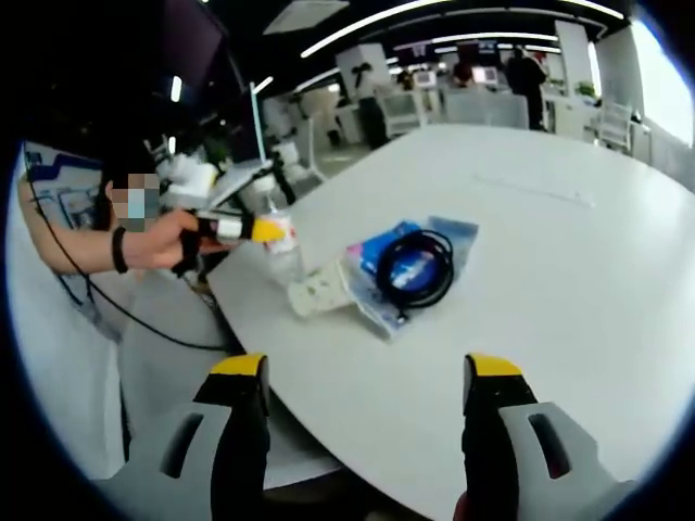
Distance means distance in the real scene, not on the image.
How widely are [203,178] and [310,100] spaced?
15.592 feet

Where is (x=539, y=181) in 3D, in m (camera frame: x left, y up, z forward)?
(-0.421, 0.169, 0.392)

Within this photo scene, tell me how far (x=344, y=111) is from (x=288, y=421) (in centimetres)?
434.3

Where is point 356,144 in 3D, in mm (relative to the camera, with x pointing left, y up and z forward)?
(14, 1957, 3795)

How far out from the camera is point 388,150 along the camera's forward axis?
0.80 meters

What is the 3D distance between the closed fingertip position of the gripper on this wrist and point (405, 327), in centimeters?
14.2

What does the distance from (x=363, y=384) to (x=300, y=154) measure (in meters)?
1.82

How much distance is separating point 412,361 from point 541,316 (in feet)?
0.54

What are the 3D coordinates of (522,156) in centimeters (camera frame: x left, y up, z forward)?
(-48.2, 28.5, 50.0)

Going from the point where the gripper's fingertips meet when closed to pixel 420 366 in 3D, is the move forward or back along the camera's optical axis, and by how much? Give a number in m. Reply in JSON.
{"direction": "forward", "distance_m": 0.088}

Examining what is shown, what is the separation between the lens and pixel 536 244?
277 mm

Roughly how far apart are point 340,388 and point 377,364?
49 mm

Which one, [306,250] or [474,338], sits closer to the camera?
[474,338]

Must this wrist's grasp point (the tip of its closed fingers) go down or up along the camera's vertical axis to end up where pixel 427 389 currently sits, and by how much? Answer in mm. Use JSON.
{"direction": "down", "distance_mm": 79}

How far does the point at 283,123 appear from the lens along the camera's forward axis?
409.0 cm

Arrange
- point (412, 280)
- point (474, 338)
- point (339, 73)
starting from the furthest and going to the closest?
point (339, 73) > point (412, 280) > point (474, 338)

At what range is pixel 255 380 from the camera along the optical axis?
7.8 cm

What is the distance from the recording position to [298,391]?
22.9 cm

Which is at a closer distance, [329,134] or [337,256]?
[337,256]

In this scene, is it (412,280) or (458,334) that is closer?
(458,334)

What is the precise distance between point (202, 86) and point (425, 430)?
499.1 centimetres

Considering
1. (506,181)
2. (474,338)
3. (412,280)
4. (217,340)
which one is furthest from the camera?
(506,181)

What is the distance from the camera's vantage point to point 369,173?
2.176 feet

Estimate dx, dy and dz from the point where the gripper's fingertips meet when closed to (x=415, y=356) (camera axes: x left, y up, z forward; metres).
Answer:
(-0.051, -0.055, 0.099)

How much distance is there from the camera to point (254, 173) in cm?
54.2

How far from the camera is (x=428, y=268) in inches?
11.64

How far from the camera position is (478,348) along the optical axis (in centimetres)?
20.7
